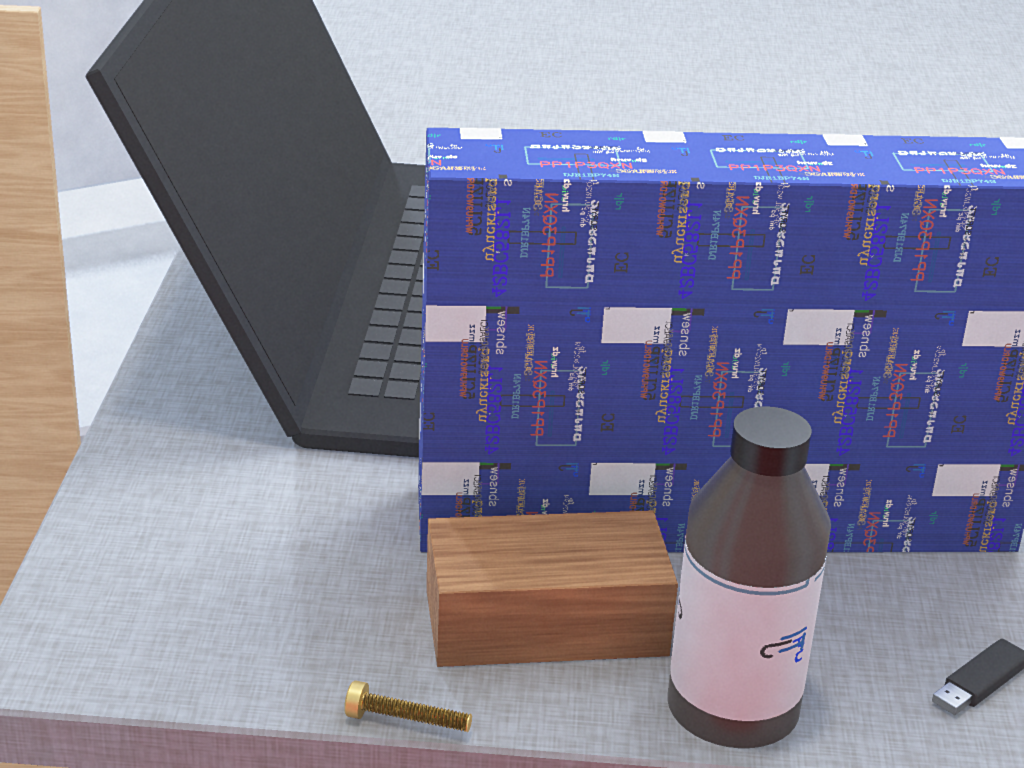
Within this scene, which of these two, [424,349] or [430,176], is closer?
[430,176]

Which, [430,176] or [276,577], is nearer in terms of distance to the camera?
[430,176]

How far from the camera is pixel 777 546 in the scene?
2.283 ft

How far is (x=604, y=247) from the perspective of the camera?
0.774 m

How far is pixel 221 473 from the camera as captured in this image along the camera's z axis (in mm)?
901

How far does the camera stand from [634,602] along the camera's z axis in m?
0.776

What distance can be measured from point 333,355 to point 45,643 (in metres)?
0.259

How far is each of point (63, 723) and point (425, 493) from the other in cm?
19.2

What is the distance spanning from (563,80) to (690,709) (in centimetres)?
73.1

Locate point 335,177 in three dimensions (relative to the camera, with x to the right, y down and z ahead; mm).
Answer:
(-106, -124, 1087)

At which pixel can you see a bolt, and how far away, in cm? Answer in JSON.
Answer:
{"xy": [401, 709], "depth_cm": 74.2}

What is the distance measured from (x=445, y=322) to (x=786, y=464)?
0.176 m

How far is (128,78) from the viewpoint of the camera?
33.48 inches

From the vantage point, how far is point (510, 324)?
79.0 cm

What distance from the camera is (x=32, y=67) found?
155.0 cm

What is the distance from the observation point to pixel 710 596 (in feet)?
2.344

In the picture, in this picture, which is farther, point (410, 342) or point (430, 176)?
point (410, 342)

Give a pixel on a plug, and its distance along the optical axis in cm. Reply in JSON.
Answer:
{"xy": [980, 676], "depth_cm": 78.0}

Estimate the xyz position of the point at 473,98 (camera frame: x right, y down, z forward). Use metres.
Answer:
(-0.029, -0.212, 1.339)
